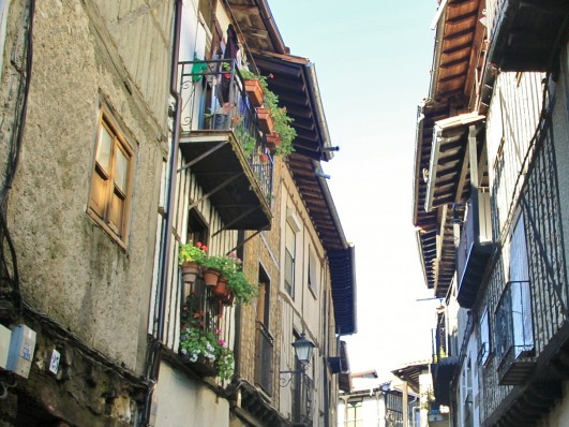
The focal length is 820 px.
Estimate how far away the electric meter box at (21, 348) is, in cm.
520.3
